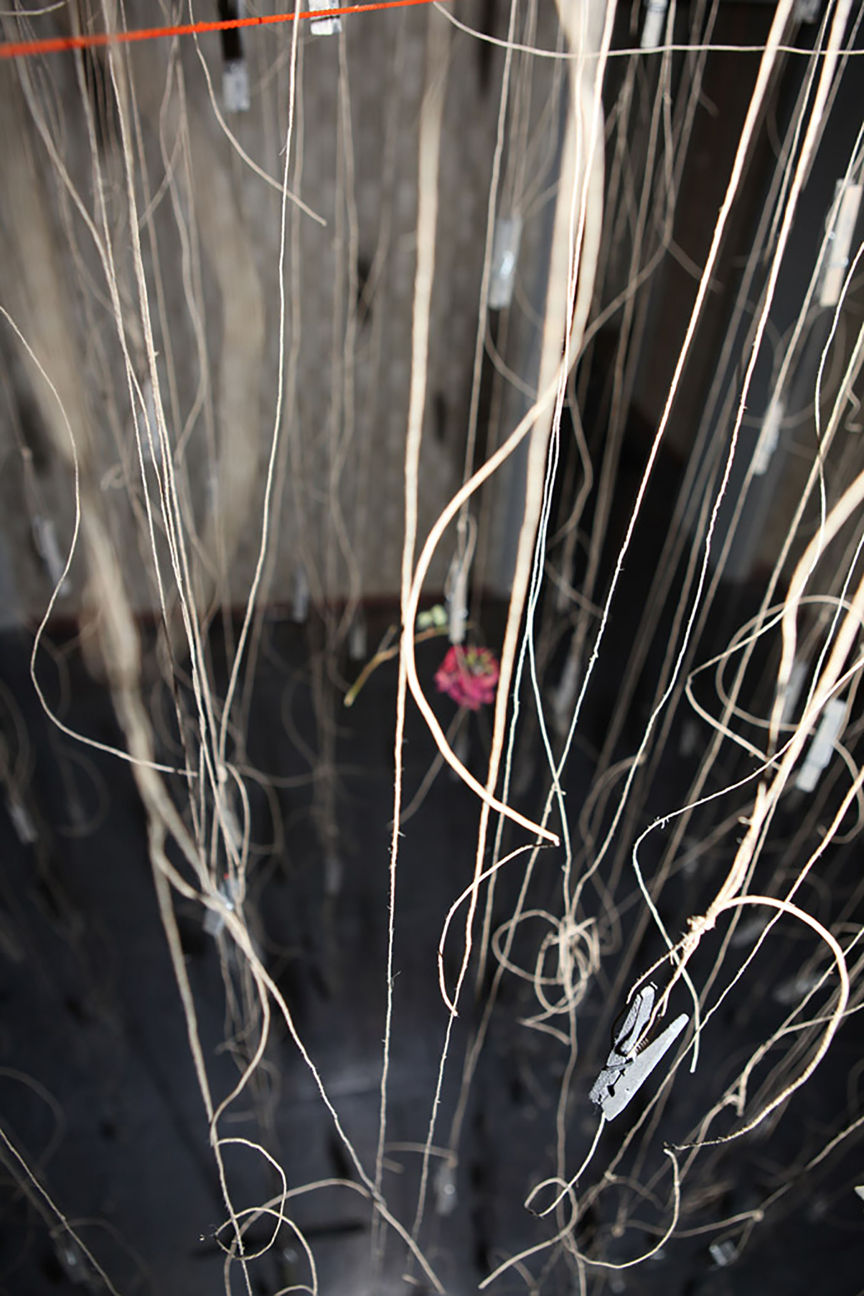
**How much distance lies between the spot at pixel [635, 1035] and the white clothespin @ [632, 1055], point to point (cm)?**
1.1 cm

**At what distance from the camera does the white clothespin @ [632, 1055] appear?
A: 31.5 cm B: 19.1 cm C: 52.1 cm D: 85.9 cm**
C

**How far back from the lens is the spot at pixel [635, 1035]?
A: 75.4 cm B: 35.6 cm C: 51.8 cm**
C

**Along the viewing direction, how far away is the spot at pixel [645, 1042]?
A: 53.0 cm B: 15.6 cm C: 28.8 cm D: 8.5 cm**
A

